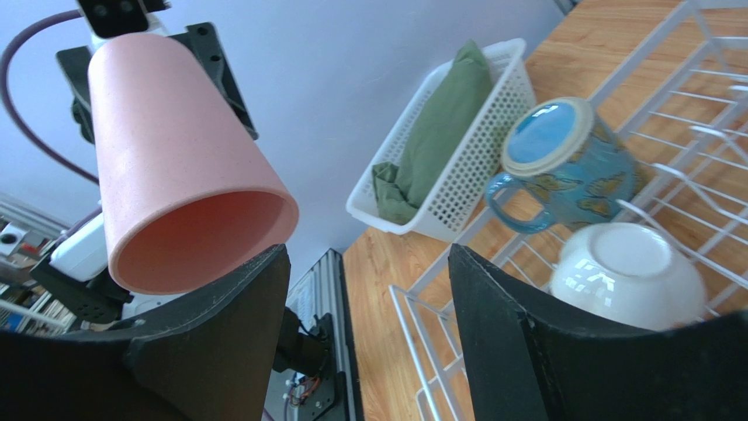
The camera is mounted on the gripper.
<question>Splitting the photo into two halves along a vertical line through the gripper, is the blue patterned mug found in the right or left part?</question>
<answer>right</answer>
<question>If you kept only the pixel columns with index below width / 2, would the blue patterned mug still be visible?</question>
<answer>no</answer>
